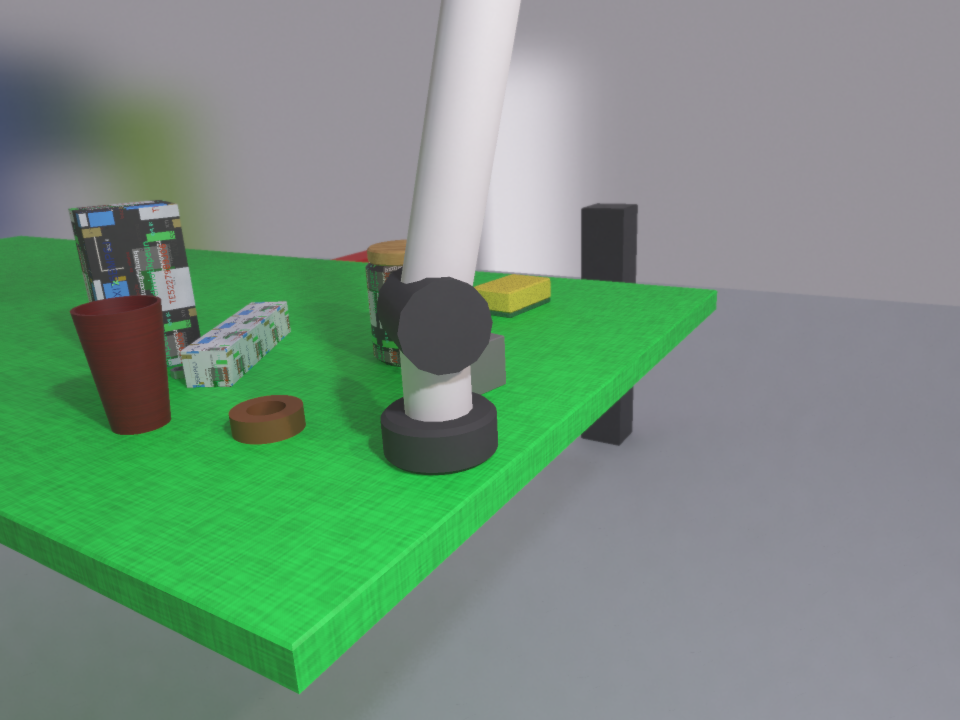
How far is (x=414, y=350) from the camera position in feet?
1.559

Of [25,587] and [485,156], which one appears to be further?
[25,587]

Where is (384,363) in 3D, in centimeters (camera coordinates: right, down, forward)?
(-9.9, 0.4, 74.6)

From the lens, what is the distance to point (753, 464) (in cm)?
243.1

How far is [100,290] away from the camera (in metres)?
0.715

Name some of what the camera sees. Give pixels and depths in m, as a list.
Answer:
- box (235, 345): 0.713 m

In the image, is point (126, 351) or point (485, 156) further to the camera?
point (126, 351)

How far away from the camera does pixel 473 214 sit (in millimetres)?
475

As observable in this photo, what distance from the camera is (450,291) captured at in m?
0.471

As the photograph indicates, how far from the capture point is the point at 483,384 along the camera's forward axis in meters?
0.649

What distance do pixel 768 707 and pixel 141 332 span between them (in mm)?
1419

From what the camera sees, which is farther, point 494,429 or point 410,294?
point 494,429

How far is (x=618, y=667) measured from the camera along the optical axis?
1.570 metres

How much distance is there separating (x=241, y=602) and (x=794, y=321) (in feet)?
13.475

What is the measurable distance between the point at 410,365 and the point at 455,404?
0.139ft

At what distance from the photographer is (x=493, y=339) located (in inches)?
25.51

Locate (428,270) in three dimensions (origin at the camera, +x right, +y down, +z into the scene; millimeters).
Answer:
(-34, -60, 478)

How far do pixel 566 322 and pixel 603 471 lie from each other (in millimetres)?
1654
